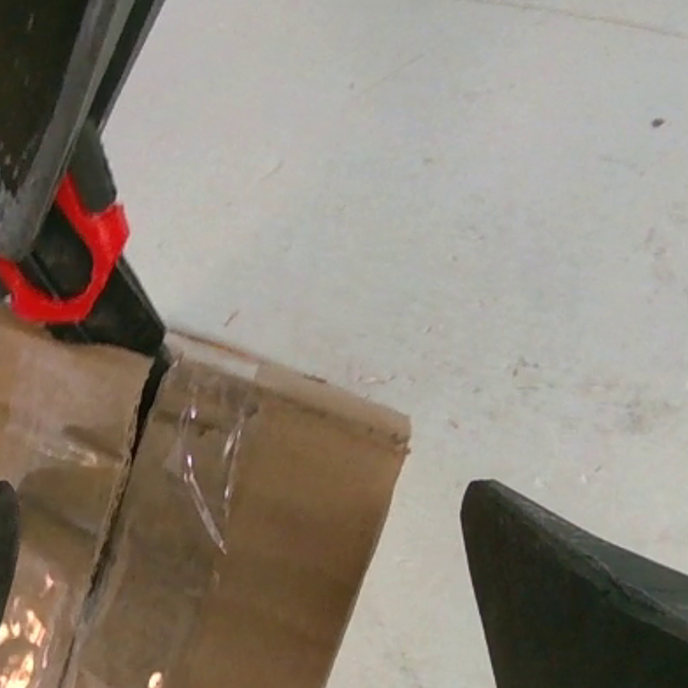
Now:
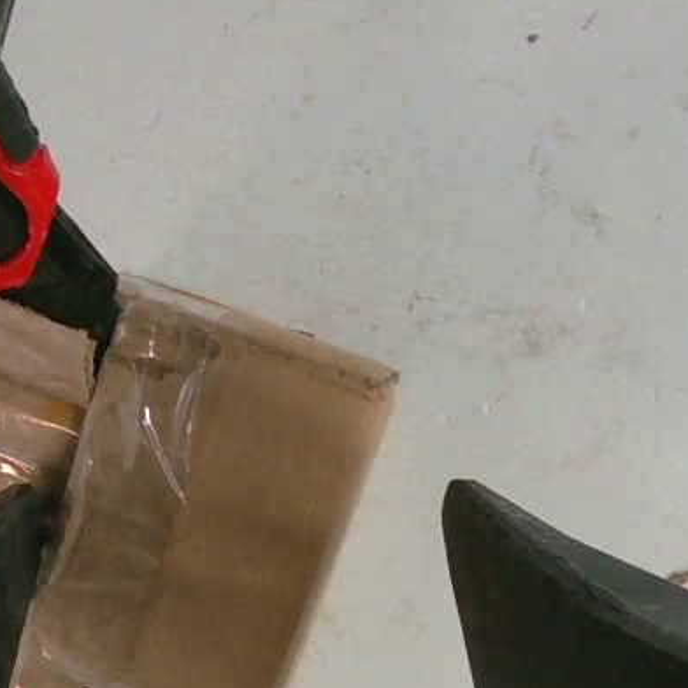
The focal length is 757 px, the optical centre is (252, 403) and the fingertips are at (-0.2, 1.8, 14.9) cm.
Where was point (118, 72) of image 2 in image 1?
[243, 120]
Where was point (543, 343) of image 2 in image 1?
[646, 418]
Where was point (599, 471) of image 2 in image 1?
out of view
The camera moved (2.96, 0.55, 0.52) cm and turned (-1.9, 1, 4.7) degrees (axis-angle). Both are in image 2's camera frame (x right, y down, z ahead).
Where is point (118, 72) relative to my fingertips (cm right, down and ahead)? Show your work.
Same point in image 1: (243, 120)
Lens distortion: small
Without the rotation = (243, 120) rotated by (1.9, -1, -4.7) degrees = (205, 93)
Disparity in x = 205 − 118 = 87 px
Pixels from centre = 205 − 252 = -47 px
Depth = (focal length × move right − pixels from centre × move ahead) / disparity = (757 × 2.96 − (-47) × 0.52) / 87 = (2240.72 − (-24.44)) / 87 = 2265.16 / 87 = 26.0 cm
Right of the camera = (x − centre x) × depth / focal length = (118 − 252) × 26.0 / 757 = -4.6 cm
Down from the camera = (y − centre y) × depth / focal length = (72 − 403) × 26.0 / 757 = -11.4 cm
From the fingertips = (right, down, depth) − fingertips = (-4.6, -11.4, 26.0) − (-0.2, 1.8, 14.9) = (-4.4, -13.2, 11.1) cm
If I closed now, would that point be between the fingertips? no
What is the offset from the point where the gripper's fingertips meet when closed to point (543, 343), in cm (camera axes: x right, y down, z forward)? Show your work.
Same point in image 1: (646, 418)
Lens distortion: small
Without the rotation = (646, 418) rotated by (1.9, -1, -4.7) degrees = (628, 361)
Disparity in x = 628 − 543 = 85 px
Pixels from centre = 628 − 252 = 376 px
Depth = (focal length × move right − pixels from centre × move ahead) / disparity = (757 × 2.96 − 376 × 0.52) / 85 = (2240.72 − 195.52) / 85 = 2045.2 / 85 = 24.1 cm
Right of the camera = (x − centre x) × depth / focal length = (543 − 252) × 24.1 / 757 = 9.3 cm
Down from the camera = (y − centre y) × depth / focal length = (343 − 403) × 24.1 / 757 = -1.9 cm
From the fingertips = (right, down, depth) − fingertips = (9.3, -1.9, 24.1) − (-0.2, 1.8, 14.9) = (9.5, -3.7, 9.2) cm
If I closed now, would that point be between the fingertips? no
